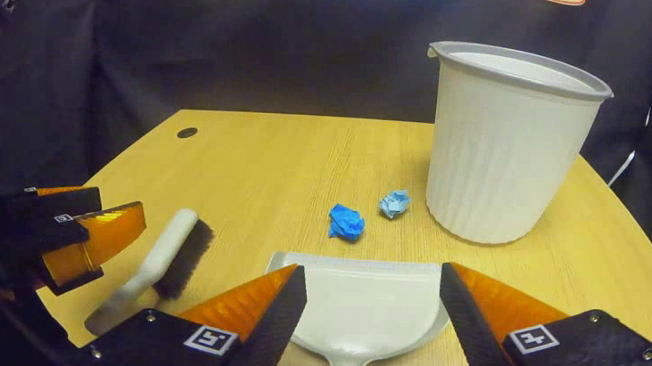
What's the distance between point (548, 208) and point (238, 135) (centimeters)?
63.3
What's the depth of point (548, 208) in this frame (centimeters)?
35.5
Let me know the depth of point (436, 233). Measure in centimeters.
35.9
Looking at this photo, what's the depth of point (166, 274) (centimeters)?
32.5
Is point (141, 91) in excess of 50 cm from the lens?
Yes.
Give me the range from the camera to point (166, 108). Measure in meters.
0.760
